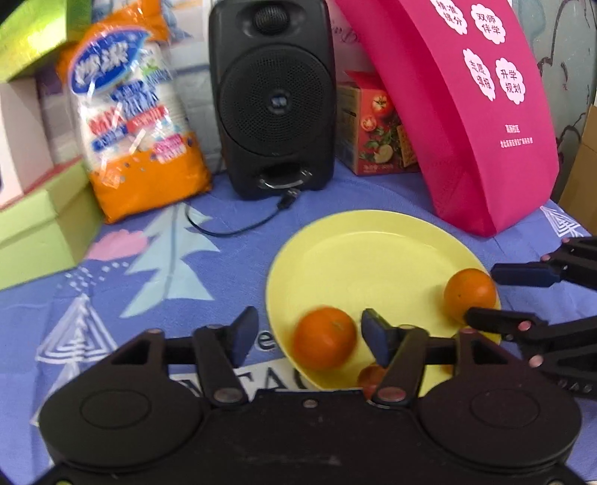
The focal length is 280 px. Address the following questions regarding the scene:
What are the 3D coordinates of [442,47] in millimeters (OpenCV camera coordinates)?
(141, -207, 208)

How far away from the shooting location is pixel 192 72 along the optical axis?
0.968ft

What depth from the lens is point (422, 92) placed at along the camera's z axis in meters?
0.228

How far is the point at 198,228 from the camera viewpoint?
264 millimetres

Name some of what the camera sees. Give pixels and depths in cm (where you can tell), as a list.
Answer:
- yellow plate (373, 254): 24.3 cm
- small red fruit (371, 375): 14.1 cm
- red carton (377, 127): 30.4 cm
- orange (324, 338): 15.0 cm
- cable (230, 234)
- pink tote bag (474, 112): 22.0 cm

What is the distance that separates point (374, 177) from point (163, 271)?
26.7cm

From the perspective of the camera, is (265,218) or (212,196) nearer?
(265,218)

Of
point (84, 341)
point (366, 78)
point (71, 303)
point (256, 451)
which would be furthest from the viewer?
point (366, 78)

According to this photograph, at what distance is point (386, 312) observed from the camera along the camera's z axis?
0.199m

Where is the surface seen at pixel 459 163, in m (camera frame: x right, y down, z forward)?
(0.145, -0.079, 0.228)

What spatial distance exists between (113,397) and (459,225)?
0.306m

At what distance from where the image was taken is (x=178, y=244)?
0.824 feet

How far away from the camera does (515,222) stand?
0.272 meters

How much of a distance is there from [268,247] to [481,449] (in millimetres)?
230

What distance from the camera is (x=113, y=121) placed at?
227 millimetres

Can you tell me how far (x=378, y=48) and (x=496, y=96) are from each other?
6.40 inches

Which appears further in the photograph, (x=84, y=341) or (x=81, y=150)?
(x=81, y=150)

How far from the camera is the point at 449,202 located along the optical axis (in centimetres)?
25.9
